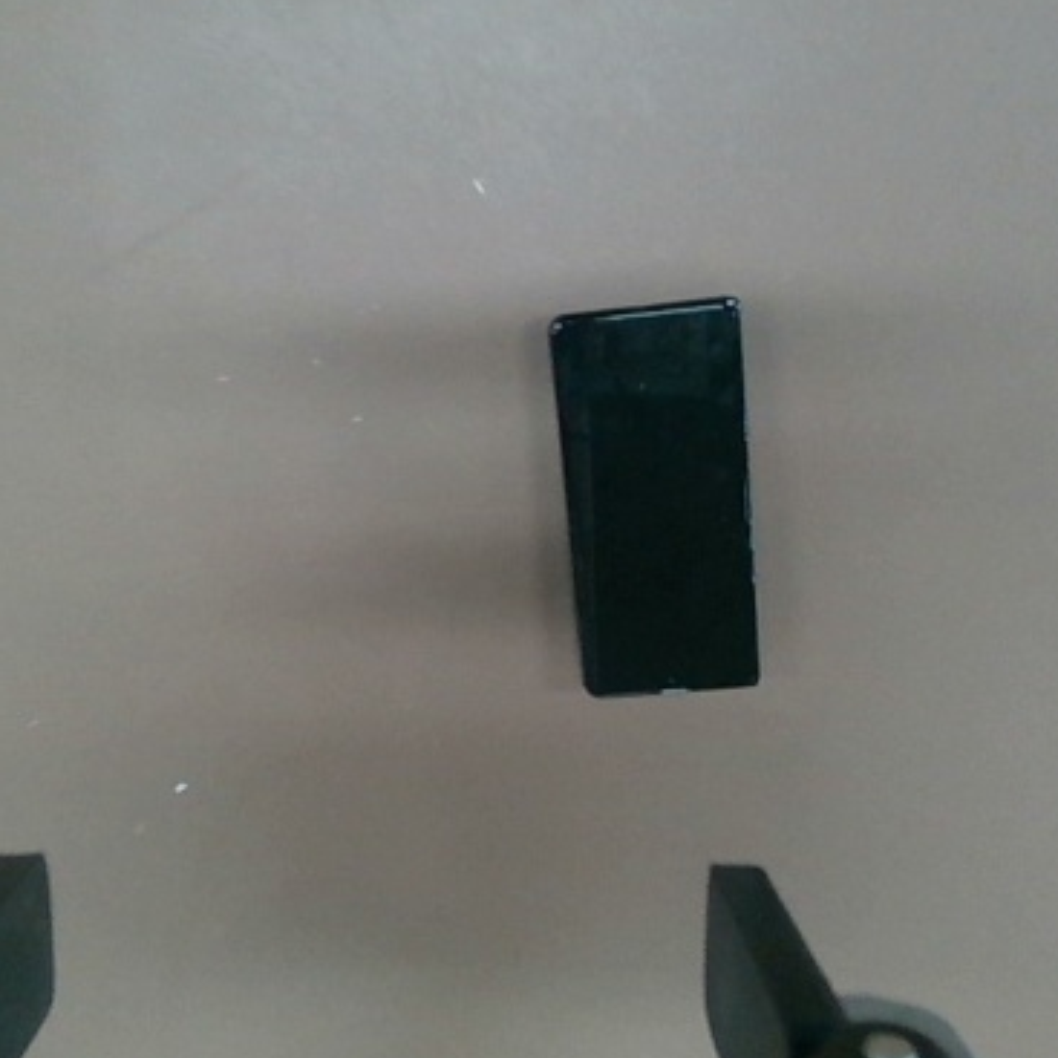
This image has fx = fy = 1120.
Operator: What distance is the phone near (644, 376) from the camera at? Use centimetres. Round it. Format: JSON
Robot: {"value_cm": 42}
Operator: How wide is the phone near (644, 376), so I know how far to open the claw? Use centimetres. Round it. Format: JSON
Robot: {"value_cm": 7}
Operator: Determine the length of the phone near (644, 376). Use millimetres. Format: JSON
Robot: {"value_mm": 156}
